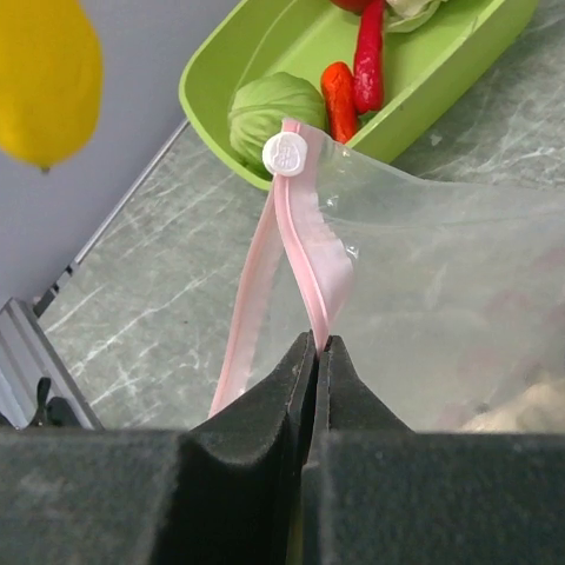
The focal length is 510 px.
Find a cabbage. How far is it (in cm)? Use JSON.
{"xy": [277, 97], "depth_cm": 48.5}
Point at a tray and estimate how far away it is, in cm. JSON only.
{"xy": [277, 35], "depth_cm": 60.5}
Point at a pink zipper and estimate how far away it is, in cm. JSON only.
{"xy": [291, 224], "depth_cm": 17.1}
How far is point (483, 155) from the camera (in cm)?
45.6
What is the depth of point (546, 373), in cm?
35.9
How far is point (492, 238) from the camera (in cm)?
41.7
